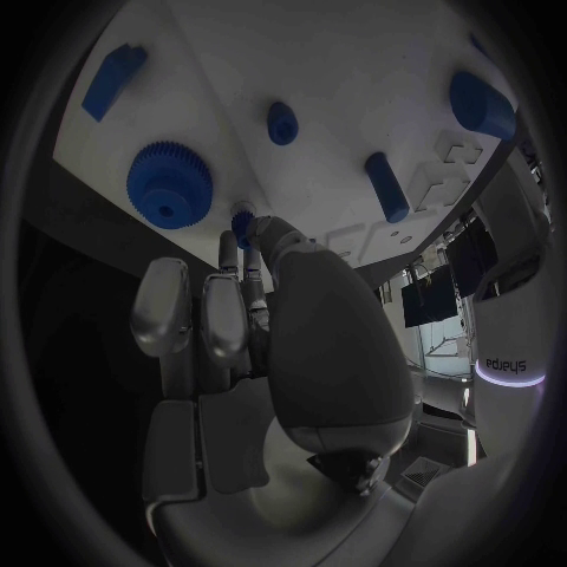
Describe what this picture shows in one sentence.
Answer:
Your grey robotic hand is gripping a small blue toothed part at a white tabletop, where several other blue parts are spread out.
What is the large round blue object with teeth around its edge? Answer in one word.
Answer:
Gear
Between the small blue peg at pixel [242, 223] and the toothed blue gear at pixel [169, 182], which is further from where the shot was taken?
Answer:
small blue peg
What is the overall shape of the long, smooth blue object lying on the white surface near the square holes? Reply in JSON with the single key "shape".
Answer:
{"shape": "cylinder"}
